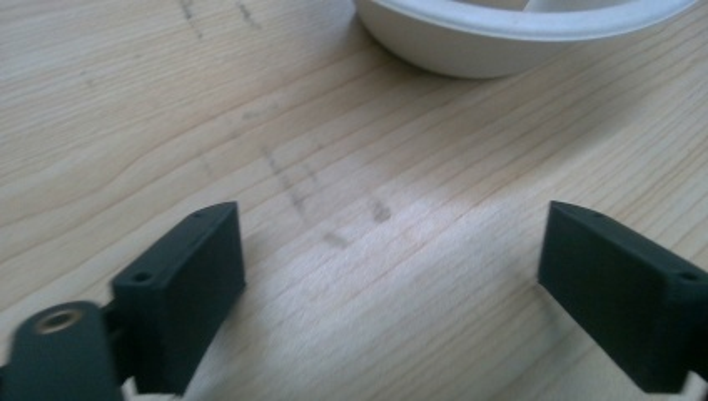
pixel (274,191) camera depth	120 mm
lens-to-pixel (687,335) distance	61 mm
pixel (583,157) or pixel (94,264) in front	pixel (94,264)
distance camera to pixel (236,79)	138 mm
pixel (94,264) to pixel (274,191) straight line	58 mm
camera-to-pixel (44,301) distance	103 mm
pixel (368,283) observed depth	109 mm
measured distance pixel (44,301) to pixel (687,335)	152 mm
